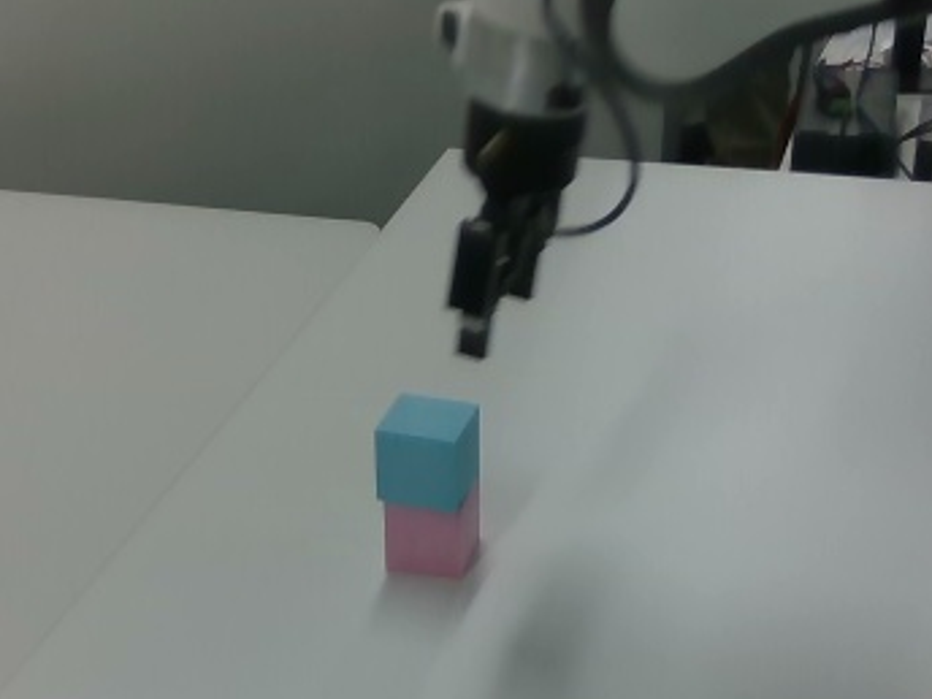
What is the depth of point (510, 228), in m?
1.049
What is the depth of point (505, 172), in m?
1.026
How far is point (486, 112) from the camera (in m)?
1.020
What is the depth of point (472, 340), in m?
1.085
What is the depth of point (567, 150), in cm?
102.4
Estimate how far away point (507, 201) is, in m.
1.037
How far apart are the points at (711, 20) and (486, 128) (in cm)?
20.3
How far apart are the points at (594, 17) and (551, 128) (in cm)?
13.6
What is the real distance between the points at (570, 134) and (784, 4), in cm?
19.8
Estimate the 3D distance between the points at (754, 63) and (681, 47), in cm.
4.2
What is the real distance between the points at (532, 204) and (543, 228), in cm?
3.0
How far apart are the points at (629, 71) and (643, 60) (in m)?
0.013
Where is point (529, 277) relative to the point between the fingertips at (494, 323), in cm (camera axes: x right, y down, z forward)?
2.6, -3.5, 1.7
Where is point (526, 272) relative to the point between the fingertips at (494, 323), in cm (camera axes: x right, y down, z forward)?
2.4, -3.8, 1.5
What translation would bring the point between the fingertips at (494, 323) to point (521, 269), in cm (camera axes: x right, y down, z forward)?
2.0, -4.0, 1.6
